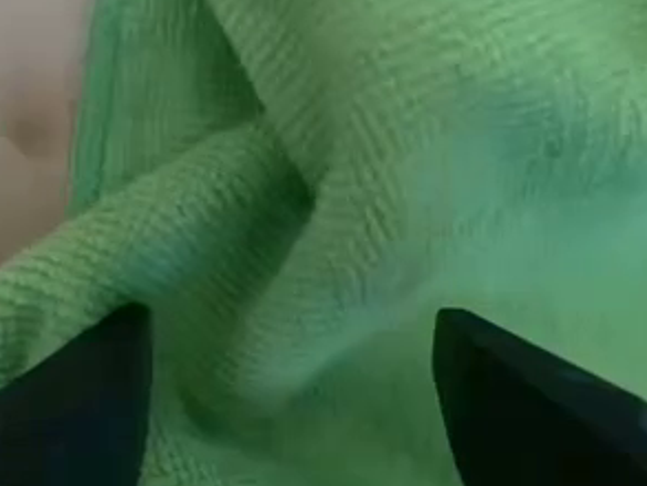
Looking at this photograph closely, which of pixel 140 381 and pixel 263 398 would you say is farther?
pixel 263 398

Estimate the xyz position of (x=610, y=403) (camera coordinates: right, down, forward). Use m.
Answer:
(0.028, 0.016, 0.076)

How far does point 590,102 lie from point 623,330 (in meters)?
0.051

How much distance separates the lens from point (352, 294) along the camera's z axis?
0.341 feet

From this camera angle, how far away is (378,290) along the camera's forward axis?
0.105 m

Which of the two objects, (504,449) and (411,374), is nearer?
(504,449)

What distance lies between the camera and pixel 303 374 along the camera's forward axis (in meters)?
0.110

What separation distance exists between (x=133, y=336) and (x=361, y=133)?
41 mm

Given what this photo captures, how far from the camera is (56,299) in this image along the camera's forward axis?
3.64 inches

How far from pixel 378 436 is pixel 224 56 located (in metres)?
0.068

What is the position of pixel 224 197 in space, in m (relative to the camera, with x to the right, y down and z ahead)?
(-0.015, -0.007, 0.102)

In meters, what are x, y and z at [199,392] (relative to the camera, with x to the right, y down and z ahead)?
(-0.019, 0.023, 0.109)

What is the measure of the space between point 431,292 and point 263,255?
29 millimetres

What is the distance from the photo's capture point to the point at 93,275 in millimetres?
94

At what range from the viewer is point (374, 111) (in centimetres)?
9.9

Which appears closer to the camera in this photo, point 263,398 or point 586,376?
point 586,376

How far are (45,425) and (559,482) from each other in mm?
52

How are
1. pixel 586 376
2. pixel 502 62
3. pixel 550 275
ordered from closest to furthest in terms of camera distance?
pixel 586 376, pixel 502 62, pixel 550 275

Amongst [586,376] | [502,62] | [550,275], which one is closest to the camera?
[586,376]

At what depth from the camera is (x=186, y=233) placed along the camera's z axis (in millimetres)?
100

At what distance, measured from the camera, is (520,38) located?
0.352ft

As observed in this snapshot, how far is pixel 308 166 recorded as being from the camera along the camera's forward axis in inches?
4.08

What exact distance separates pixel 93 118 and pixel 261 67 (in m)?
0.028
